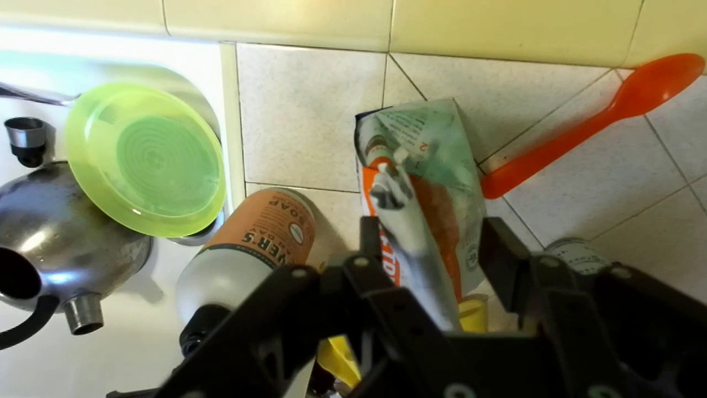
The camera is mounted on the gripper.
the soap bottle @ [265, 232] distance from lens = 26.4 centimeters
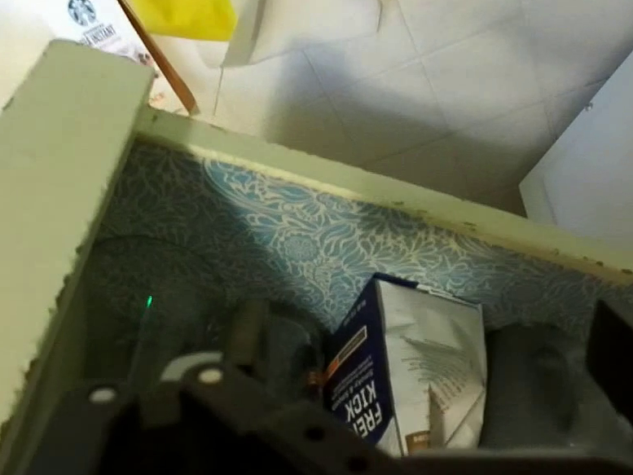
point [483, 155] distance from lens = 72.3 centimeters
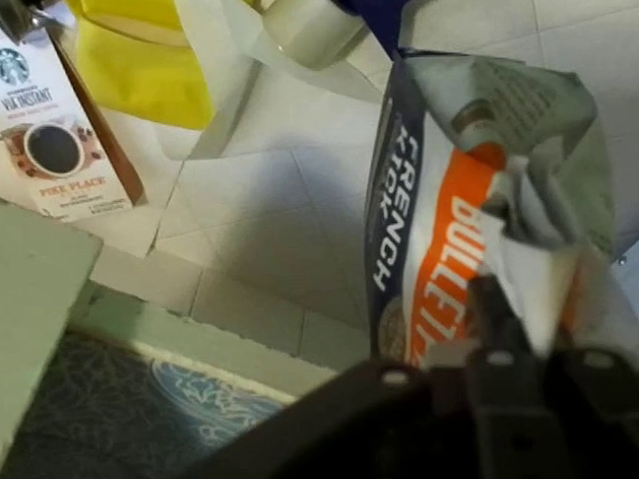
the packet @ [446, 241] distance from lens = 17.5 centimeters
